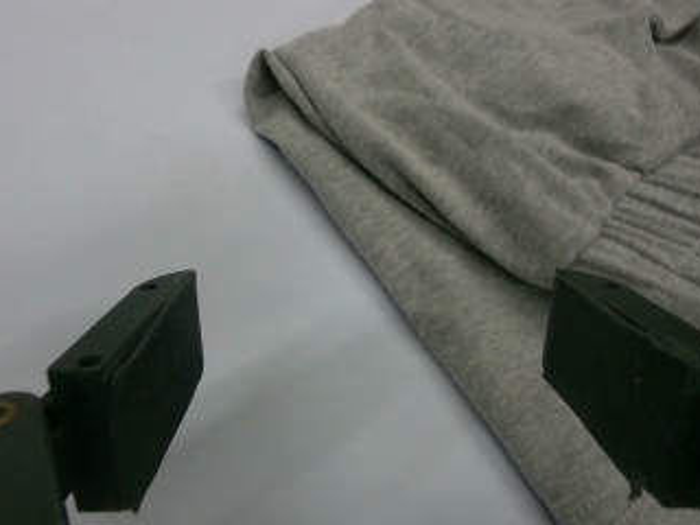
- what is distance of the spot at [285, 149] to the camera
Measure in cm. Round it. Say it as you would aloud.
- Seventeen centimetres.
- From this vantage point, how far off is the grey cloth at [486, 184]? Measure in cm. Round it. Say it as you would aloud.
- Fifteen centimetres.
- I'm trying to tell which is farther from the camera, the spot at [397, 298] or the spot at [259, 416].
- The spot at [397, 298].
